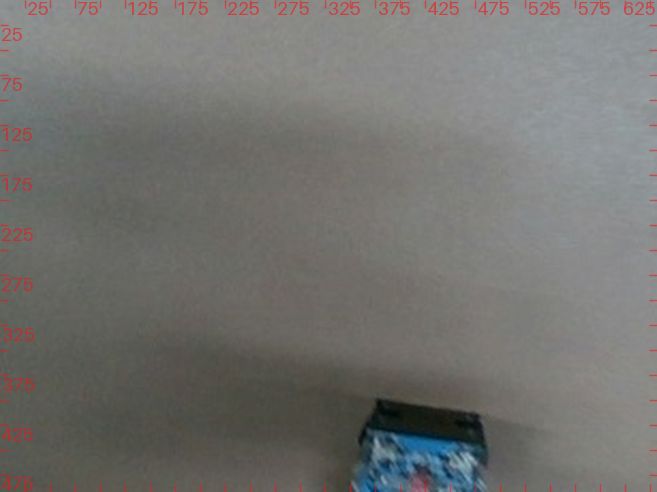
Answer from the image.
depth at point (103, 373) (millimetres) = 261
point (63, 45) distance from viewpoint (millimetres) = 249
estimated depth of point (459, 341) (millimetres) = 245
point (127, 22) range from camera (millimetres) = 245
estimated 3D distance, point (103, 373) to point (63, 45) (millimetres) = 97
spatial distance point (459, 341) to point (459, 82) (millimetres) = 76
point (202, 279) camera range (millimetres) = 253
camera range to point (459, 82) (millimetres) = 234
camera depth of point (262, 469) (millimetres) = 259
